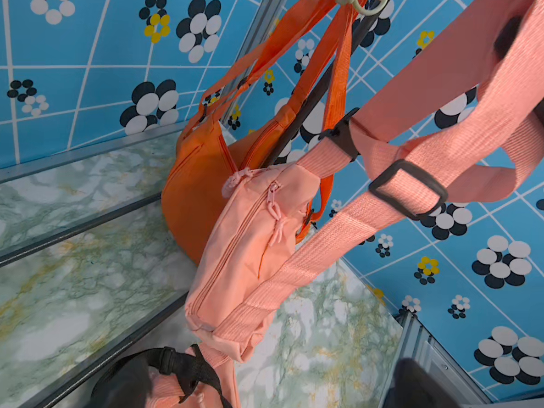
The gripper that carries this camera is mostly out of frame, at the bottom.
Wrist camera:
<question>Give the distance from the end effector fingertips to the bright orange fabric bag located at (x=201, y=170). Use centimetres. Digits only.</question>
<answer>44.1</answer>
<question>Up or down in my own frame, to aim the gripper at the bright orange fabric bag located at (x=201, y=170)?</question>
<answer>down</answer>
